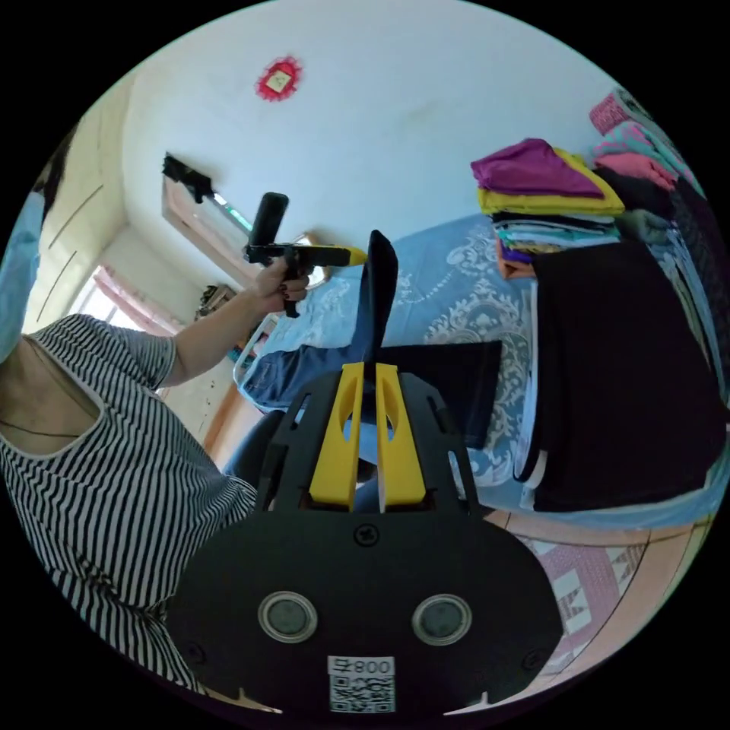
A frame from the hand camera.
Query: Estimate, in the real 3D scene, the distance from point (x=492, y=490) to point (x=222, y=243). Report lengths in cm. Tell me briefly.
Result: Going straight from point (x=492, y=490) to point (x=222, y=243) covers 442.4 centimetres.
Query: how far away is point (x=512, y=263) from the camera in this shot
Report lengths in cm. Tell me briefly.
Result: Point (x=512, y=263) sits 68.3 centimetres from the camera.
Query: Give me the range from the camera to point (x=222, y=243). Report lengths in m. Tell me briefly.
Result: Along the camera's viewing axis, point (x=222, y=243) is 2.777 metres out.
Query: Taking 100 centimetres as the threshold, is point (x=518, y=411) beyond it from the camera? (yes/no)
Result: no
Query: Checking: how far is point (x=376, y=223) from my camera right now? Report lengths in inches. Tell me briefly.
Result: Point (x=376, y=223) appears at a camera distance of 64.0 inches.
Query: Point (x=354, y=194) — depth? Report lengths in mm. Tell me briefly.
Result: The camera is separated from point (x=354, y=194) by 1426 millimetres.
